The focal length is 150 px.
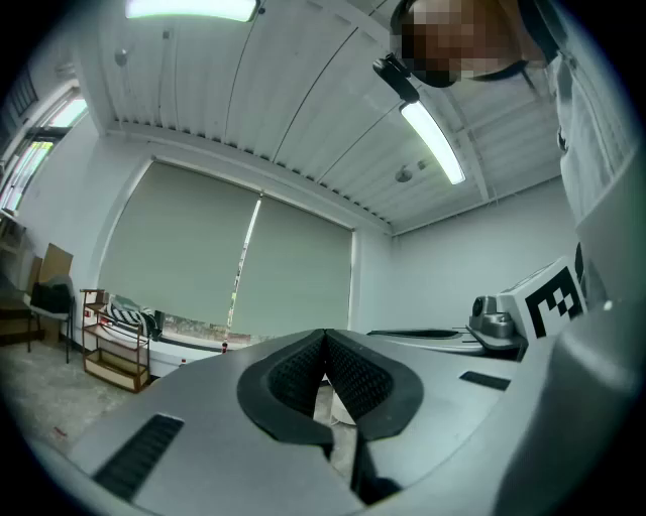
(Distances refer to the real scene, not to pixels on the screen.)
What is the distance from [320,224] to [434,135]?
6.651 ft

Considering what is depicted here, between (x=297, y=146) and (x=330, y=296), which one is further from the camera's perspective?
(x=330, y=296)

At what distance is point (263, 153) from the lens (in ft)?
6.12

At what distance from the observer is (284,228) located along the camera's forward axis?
2235 mm

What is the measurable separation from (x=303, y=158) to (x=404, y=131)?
1.36 m

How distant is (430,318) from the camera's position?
238.5 centimetres

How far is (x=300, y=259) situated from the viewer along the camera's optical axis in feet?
7.46

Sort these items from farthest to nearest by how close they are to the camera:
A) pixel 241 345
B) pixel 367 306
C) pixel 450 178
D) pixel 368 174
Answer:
1. pixel 367 306
2. pixel 368 174
3. pixel 241 345
4. pixel 450 178

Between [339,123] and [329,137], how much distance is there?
0.748ft

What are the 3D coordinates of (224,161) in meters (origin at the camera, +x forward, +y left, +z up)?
(1.730, 1.379, 1.314)

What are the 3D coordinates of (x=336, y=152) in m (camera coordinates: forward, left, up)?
(1.819, -0.183, 1.376)

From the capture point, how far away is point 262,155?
6.221ft

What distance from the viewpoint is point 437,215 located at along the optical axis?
101.10 inches

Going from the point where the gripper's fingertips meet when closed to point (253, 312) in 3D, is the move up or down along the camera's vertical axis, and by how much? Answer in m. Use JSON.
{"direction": "down", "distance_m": 0.681}

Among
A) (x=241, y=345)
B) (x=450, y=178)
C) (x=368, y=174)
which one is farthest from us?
(x=368, y=174)

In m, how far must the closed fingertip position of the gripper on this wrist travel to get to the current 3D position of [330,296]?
2.41

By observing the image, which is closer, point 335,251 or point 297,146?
point 297,146

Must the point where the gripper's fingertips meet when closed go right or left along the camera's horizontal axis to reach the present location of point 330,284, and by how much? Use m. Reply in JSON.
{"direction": "right", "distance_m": 0.118}

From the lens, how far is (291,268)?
2.17 m

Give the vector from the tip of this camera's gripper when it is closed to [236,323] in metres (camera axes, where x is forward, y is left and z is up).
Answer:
(1.516, 1.057, -0.778)

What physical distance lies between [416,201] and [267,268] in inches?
110.11

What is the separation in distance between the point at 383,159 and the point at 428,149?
0.63 meters

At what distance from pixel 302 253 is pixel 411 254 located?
92.29 inches

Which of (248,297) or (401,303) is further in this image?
(401,303)

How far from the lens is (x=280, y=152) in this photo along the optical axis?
1.85 meters

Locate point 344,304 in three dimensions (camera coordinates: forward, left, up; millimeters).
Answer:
(2554, -376, -867)

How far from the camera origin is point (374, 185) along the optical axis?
2324 mm
